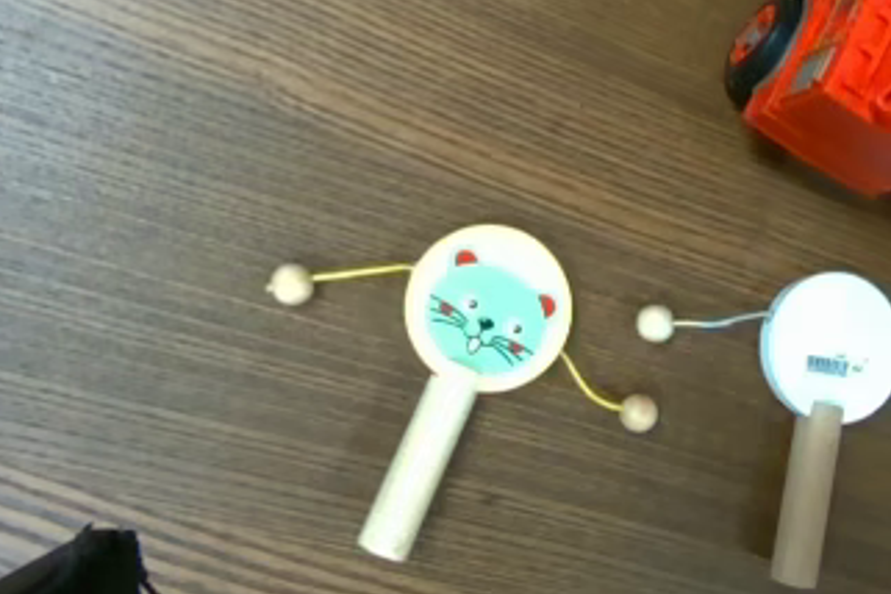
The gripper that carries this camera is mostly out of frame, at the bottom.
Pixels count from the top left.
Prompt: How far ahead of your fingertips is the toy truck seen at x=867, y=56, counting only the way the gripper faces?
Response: 0.164 m.

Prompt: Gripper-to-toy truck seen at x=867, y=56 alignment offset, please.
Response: Right by 0.075 m, up by 0.016 m.

